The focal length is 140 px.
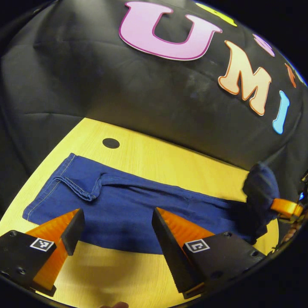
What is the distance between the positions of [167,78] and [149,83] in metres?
0.06

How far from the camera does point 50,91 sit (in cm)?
34.6

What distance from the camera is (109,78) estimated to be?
0.37 meters

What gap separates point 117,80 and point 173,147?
0.36 meters

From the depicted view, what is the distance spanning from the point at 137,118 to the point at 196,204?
385mm

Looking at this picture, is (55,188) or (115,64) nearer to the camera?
(55,188)

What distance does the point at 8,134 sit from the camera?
320mm

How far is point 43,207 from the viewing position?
0.538ft

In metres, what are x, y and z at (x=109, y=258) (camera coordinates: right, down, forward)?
(-0.060, 0.198, 0.155)

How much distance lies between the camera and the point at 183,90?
414 millimetres

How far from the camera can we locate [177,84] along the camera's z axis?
15.72 inches

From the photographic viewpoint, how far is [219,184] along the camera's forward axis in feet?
1.58

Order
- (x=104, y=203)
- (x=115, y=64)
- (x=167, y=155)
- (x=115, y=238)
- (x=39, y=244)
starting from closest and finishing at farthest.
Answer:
(x=39, y=244), (x=115, y=238), (x=104, y=203), (x=115, y=64), (x=167, y=155)

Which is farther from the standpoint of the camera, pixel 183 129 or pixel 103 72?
pixel 183 129

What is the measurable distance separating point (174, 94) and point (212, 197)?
0.40 meters

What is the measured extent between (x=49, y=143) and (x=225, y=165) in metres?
0.85

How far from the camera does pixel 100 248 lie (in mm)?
164

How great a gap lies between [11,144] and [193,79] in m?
0.79

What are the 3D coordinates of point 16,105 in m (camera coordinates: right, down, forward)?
(-0.520, -0.238, 0.298)

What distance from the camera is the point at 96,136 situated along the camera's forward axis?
1.353ft

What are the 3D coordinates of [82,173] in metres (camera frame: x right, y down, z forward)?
(-0.158, 0.050, 0.271)

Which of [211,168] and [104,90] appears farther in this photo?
[211,168]

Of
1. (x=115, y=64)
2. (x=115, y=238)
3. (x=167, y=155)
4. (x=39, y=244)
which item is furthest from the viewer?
(x=167, y=155)
